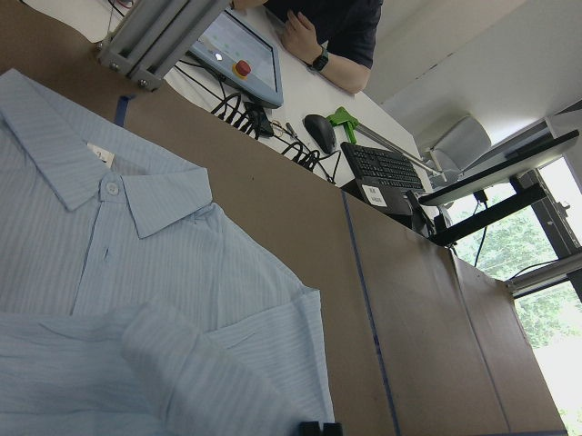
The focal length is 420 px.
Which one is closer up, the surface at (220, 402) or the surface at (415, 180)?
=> the surface at (220, 402)
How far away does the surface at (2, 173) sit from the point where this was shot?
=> 32.0cm
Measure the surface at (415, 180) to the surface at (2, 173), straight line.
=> 122.1cm
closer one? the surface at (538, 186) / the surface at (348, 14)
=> the surface at (538, 186)
